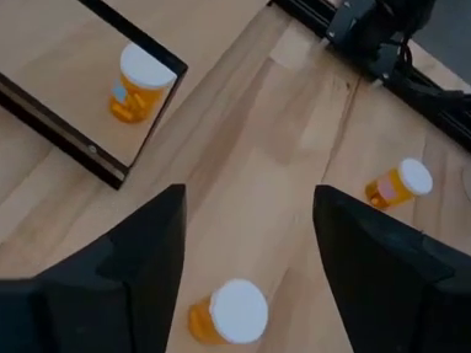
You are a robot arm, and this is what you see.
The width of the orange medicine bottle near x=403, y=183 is 4 centimetres.
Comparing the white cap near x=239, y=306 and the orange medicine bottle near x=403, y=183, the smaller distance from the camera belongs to the white cap.
